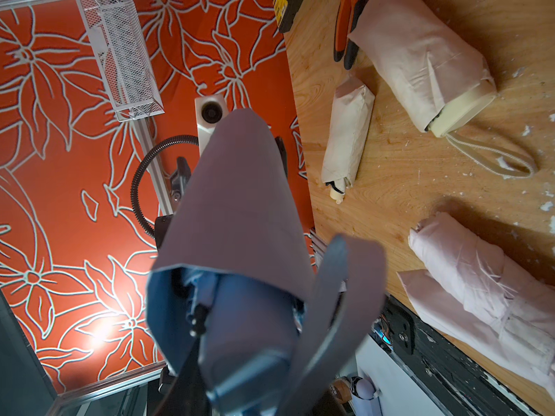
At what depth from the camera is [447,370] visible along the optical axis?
14.67 inches

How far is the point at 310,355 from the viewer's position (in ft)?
0.206

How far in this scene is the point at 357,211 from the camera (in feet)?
1.613

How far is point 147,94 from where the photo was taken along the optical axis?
550 mm

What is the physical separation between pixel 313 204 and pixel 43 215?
29.76 inches

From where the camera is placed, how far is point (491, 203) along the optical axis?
255mm

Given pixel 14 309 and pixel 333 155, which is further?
pixel 14 309

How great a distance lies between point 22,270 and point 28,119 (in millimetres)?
391

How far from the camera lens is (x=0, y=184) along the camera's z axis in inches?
20.64

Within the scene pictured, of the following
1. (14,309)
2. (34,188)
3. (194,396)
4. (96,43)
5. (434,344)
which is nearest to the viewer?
(194,396)

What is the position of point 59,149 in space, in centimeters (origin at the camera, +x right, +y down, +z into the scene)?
(-57.8, -14.3, 54.8)

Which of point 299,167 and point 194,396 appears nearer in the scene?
point 194,396

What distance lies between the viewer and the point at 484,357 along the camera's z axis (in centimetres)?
30.9

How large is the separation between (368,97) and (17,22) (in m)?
0.805

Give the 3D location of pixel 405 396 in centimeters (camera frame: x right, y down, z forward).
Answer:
(24.4, 34.1, 49.3)

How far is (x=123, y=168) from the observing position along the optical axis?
60.1 centimetres

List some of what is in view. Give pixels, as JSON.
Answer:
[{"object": "light blue umbrella", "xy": [241, 317]}]

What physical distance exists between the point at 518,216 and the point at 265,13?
68.4 cm
